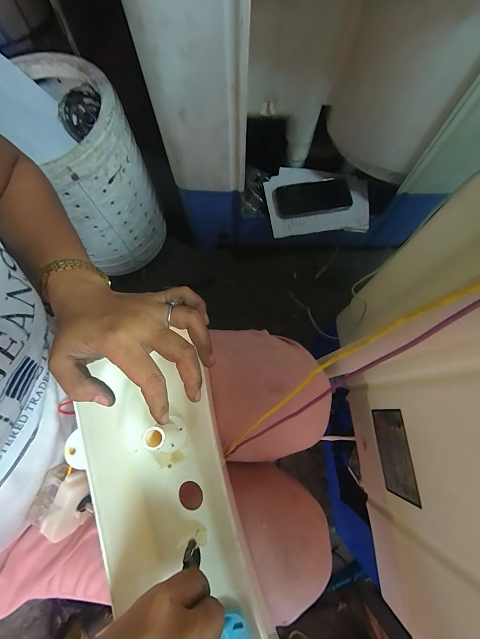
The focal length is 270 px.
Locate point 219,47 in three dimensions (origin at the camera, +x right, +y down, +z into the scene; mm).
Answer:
(-25, -330, 342)

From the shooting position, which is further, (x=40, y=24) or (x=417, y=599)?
(x=40, y=24)

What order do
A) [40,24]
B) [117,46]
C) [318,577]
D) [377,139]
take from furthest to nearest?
1. [40,24]
2. [117,46]
3. [377,139]
4. [318,577]

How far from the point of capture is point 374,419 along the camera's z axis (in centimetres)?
34.9

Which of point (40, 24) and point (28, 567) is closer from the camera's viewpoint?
point (28, 567)

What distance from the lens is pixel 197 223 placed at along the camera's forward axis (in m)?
0.709

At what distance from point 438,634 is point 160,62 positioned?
711 millimetres

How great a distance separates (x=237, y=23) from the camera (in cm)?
31.9

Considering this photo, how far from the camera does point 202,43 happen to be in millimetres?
339

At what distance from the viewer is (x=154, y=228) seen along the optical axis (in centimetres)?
68.0

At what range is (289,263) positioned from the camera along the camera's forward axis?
79.5 cm

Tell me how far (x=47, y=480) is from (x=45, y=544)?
8.7 centimetres

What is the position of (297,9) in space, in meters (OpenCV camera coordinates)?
(0.072, -0.386, 0.353)

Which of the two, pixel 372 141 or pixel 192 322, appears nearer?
pixel 192 322

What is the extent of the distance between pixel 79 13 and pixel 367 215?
1072 mm

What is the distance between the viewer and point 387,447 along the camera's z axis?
32.7 centimetres

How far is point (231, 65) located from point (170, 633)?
1.798 feet

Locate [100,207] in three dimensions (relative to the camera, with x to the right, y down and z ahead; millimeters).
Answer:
(-263, -209, 511)

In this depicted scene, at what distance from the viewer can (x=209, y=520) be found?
24.4cm

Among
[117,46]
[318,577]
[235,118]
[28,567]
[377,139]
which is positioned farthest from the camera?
[117,46]

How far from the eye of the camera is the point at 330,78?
45.0cm

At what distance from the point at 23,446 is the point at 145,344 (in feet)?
0.476

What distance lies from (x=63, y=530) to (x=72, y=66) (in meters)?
0.706
